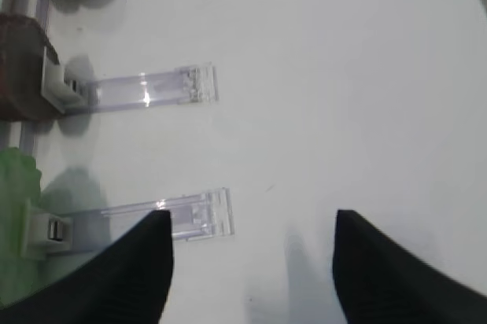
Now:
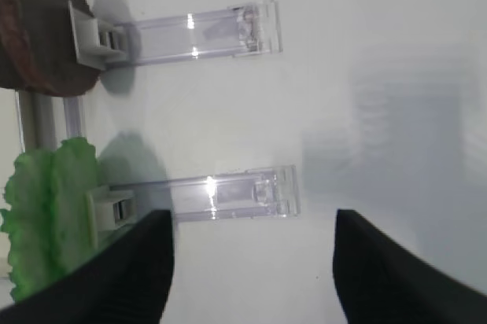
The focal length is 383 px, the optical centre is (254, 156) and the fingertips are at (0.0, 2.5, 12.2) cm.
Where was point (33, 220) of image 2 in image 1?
out of view
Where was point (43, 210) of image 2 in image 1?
out of view
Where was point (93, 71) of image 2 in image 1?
[53, 108]
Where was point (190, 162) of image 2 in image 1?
[131, 191]
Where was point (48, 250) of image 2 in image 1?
out of view
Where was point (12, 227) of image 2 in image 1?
out of view
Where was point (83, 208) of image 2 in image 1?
[18, 215]
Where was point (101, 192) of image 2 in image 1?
[40, 209]
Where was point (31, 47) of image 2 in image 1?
[5, 65]
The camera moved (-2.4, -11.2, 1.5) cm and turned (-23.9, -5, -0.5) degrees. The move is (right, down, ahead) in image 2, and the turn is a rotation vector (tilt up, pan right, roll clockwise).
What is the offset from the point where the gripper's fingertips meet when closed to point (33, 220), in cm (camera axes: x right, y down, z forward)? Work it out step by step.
In image 1: out of view, so can't triangulate
Depth ~ 21.2 cm
Right of the camera = (x - centre x) * depth / focal length = (33 - 254) * 21.2 / 383 = -12.2 cm
Down from the camera = (y - centre y) * depth / focal length = (220 - 156) * 21.2 / 383 = 3.5 cm
Offset = (right, down, depth) - fingertips = (-12.2, 3.5, 21.2) - (0.0, 2.5, 12.2) = (-12.2, 1.0, 9.0) cm
Would the fingertips close on that exact spot? no
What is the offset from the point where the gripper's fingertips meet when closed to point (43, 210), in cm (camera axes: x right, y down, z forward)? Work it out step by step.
In image 1: out of view, so can't triangulate
Depth ~ 22.1 cm
Right of the camera ~ -12.0 cm
Down from the camera ~ 3.1 cm
Offset = (right, down, depth) - fingertips = (-12.0, 3.1, 22.1) - (0.0, 2.5, 12.2) = (-12.0, 0.6, 9.9) cm
Would the fingertips close on that exact spot? no
